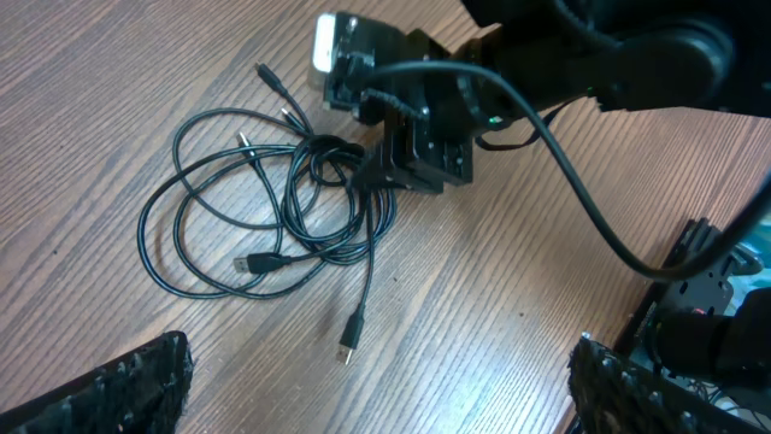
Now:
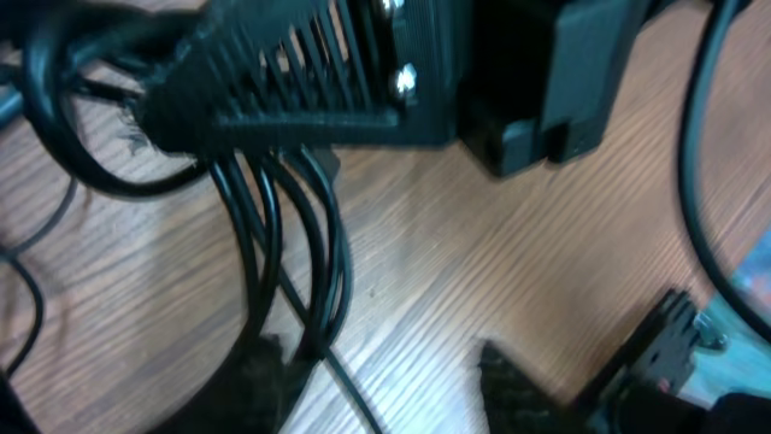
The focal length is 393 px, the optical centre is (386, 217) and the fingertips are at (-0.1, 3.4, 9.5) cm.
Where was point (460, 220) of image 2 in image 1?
[458, 201]
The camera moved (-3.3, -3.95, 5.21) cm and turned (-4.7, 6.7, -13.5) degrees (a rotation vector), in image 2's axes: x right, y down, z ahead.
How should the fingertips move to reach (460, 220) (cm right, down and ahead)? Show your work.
Same point in image 1: (458, 201)
Lens distortion: small
Corrected for the turn = (458, 201) rotated by (4.7, -6.7, 13.5) degrees = (417, 181)
Parallax in x = 417 − 460 = -43 px
Pixels from centre = 417 − 386 = 31 px
Depth = (focal length × move right − pixels from centre × move ahead) ÷ parallax = (393 × (-3.3) − 31 × 5.21) ÷ (-43) = (-1296.9 − 161.51) ÷ (-43) = -1458.41 ÷ (-43) = 33.9 cm
Right of the camera = (x − centre x) × depth ÷ focal length = (460 − 386) × 33.9 ÷ 393 = 6.4 cm
Down from the camera = (y − centre y) × depth ÷ focal length = (220 − 217) × 33.9 ÷ 393 = 0.3 cm
From the fingertips = (right, down, depth) − fingertips = (6.4, 0.3, 33.9) − (-0.1, 3.4, 9.5) = (6.5, -3.1, 24.4) cm
Between the fingers? no
